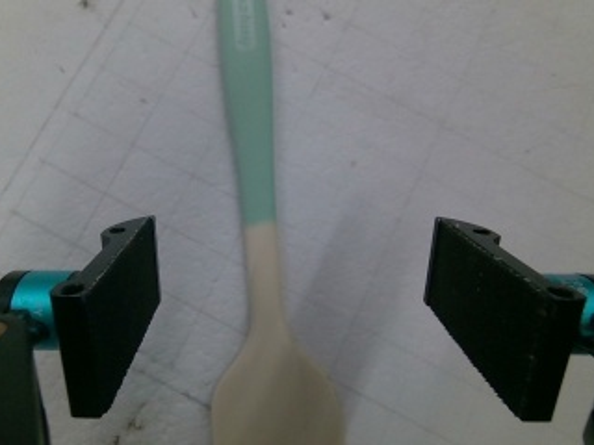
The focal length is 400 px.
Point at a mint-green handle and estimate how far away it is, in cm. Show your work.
Pixel: (244, 34)
Edges: (228, 113), (272, 110)
Size in pixels = sqrt((272 - 228)^2 + (113 - 110)^2) = 44 px
Real size ≈ 1.6 cm
Distance = focal length * real size / size in pixels = 400 * 1.6 / 44 = 14.5 cm
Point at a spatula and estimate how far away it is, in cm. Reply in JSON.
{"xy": [275, 408], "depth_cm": 12.9}
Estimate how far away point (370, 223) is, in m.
0.14
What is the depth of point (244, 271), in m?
0.14
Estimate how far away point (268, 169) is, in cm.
14.0
